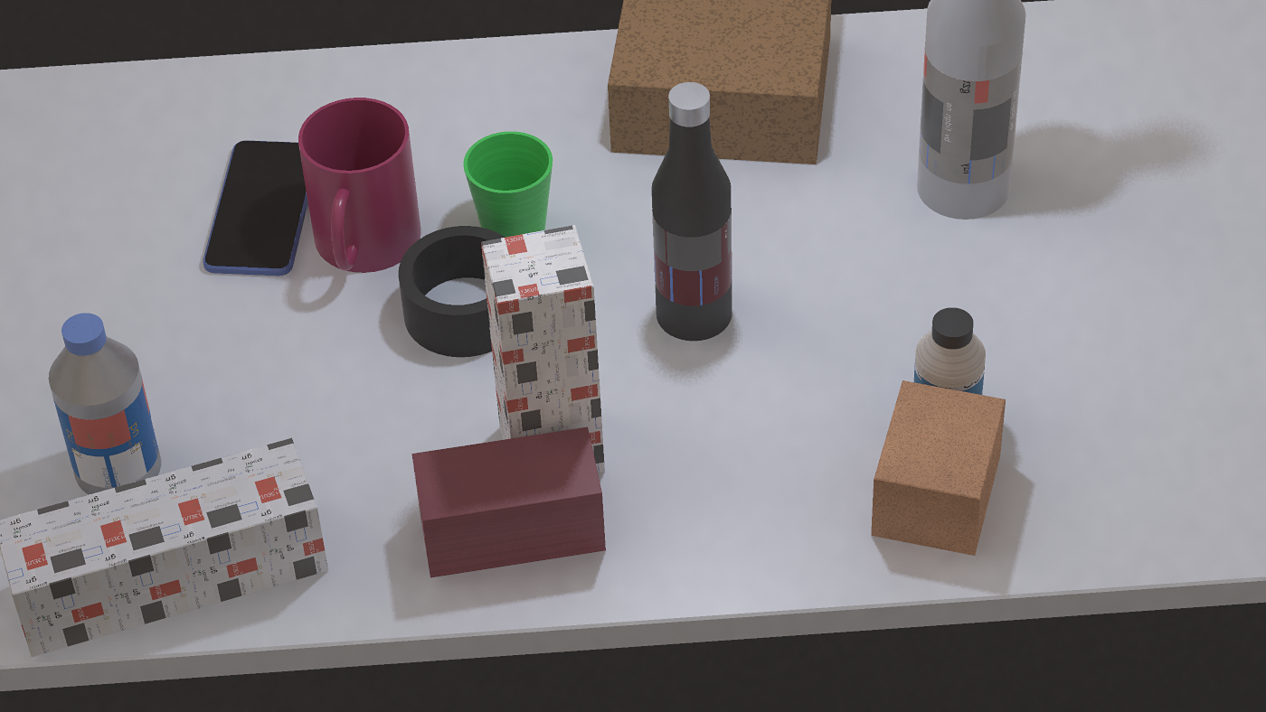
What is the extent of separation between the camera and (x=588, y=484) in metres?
2.036

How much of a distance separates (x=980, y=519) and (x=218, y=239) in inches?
26.44

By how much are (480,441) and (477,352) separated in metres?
0.089

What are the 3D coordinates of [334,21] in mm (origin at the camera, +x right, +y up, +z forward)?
(-388, 435, 3683)

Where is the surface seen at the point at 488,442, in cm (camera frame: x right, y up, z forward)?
(-10.5, -6.3, 206.6)

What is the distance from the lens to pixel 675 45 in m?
2.338

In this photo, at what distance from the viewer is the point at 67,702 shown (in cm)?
296.0

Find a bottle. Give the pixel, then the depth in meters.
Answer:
[692, 224], 2.123 meters

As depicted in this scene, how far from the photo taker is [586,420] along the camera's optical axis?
6.834 ft

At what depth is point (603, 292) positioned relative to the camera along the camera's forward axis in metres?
2.257

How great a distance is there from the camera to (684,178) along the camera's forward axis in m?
2.103

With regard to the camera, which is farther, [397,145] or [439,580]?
[397,145]

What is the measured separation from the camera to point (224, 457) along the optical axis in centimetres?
205.4

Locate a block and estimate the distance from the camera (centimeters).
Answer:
(509,501), 202.7 centimeters

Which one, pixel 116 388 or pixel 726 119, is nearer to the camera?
pixel 116 388

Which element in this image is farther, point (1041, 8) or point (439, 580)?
point (1041, 8)

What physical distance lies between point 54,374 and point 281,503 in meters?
0.195

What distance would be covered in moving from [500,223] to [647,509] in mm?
292

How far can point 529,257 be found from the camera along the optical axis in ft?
6.568
